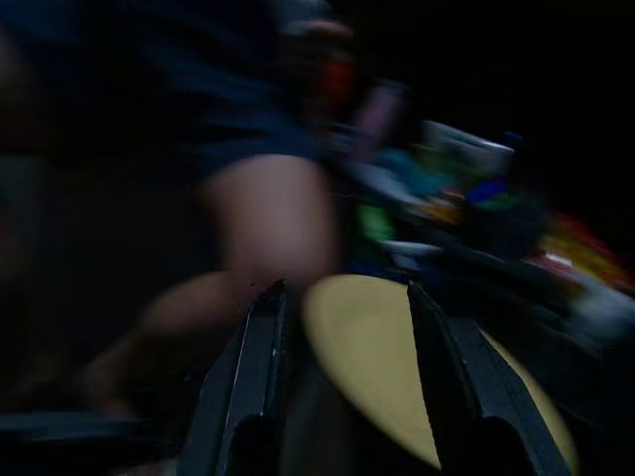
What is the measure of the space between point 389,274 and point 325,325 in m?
0.210

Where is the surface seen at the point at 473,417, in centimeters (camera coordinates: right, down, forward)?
(2.6, 3.2, 6.9)

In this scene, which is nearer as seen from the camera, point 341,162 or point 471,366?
point 471,366

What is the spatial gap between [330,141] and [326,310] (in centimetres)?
69.7

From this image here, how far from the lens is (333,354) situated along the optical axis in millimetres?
268

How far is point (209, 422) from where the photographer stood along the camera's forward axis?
6.7 cm

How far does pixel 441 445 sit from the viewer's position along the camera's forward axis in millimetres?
84

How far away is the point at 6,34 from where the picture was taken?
0.404m

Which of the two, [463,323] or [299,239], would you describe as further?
[299,239]

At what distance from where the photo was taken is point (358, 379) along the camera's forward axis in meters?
0.266

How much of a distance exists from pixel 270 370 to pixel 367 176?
79.7cm

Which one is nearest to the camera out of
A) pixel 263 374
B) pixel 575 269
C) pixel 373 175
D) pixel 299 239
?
pixel 263 374

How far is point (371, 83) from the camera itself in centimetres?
97.6

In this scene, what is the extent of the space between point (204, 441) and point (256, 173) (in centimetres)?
45.0

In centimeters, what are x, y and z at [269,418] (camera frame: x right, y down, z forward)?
(-0.9, 3.2, 6.8)

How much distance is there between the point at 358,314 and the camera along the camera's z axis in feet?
1.131

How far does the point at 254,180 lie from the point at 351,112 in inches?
23.32

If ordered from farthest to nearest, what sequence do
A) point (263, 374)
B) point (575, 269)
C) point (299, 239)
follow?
point (575, 269)
point (299, 239)
point (263, 374)

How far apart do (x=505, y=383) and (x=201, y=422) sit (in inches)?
2.17

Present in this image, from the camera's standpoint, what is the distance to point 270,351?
7.9 centimetres

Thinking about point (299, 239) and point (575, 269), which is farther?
point (575, 269)

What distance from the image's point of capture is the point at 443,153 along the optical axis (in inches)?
38.48

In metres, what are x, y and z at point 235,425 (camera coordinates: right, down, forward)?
(-0.014, 0.032, 0.066)
